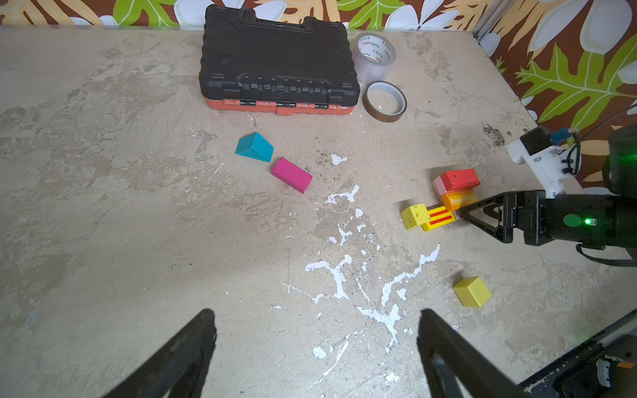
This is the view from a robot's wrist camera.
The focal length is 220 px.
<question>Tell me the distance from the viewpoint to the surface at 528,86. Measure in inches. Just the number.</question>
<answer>24.4</answer>
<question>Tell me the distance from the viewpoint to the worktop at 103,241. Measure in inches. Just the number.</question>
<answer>11.2</answer>
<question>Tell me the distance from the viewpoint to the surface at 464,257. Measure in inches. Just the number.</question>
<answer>14.7</answer>
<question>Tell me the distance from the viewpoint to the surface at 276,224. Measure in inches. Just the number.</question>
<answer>13.2</answer>
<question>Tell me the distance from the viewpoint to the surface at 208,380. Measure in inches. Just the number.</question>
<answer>10.0</answer>
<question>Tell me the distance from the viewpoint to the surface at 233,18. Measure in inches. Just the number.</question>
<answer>15.7</answer>
